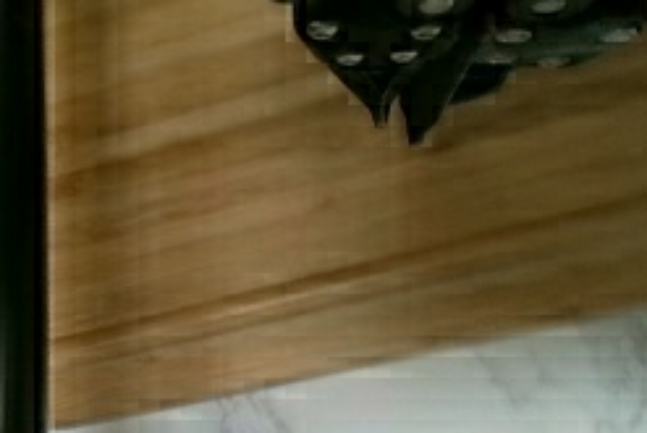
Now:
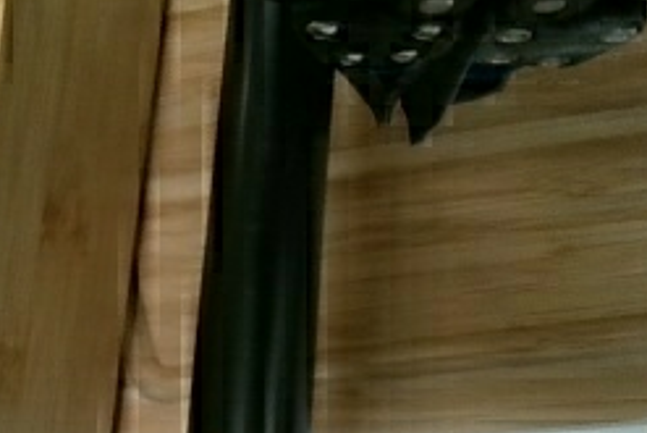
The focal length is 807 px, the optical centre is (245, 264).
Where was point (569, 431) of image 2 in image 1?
[354, 372]
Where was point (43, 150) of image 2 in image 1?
out of view
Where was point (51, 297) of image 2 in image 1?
out of view
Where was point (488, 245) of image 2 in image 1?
[267, 210]
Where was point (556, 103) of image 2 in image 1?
[318, 70]
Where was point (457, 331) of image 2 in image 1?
[246, 293]
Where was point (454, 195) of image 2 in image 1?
[234, 166]
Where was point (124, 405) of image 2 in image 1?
out of view
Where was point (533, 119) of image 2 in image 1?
[298, 87]
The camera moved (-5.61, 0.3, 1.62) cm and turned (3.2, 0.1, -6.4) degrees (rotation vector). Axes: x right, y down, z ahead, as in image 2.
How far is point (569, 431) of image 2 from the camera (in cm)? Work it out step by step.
Match in image 1: (354, 372)
Lens distortion: small
Corrected for the turn = (354, 372) rotated by (-3.2, -0.1, 6.4) degrees = (338, 430)
Shift in x = 338 - 569 = -231 px
Pixels from centre = 338 - 245 = 93 px
Depth = (focal length * move right - pixels from centre * move ahead) / shift = (807 * (-5.61) - 93 * 1.62) / (-231) = (-4527.27 - 150.66) / (-231) = -4677.93 / (-231) = 20.3 cm
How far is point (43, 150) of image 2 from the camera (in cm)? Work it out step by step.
Match in image 1: out of view, so can't triangulate
Depth by eye ≈ 17.0 cm
